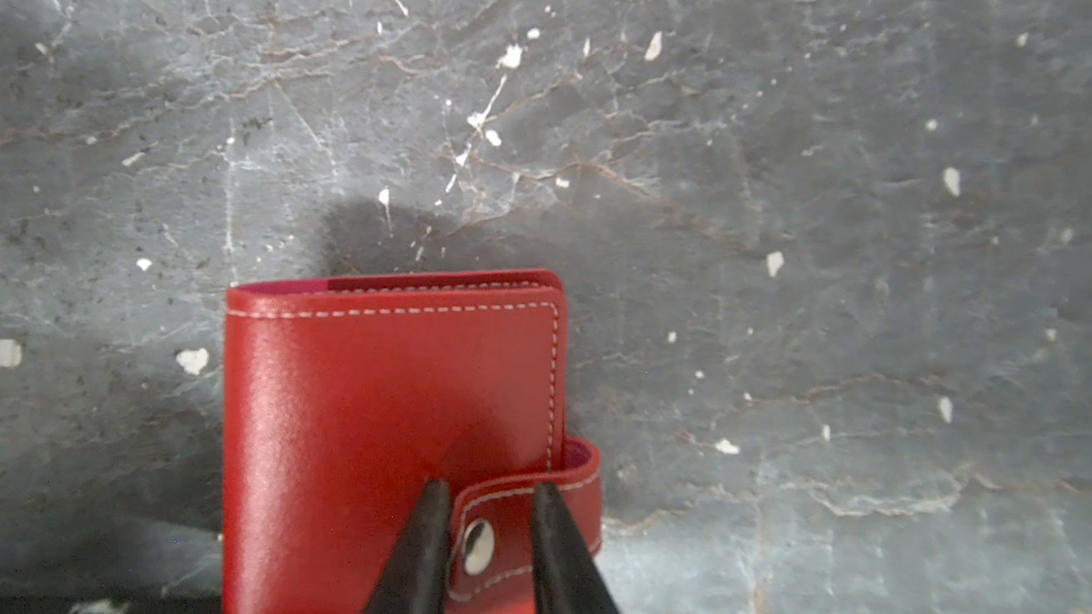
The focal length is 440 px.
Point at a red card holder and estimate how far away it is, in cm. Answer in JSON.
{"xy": [396, 383], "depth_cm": 8.9}
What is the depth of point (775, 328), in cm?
11.8
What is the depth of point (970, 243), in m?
0.117
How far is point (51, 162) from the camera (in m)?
0.118
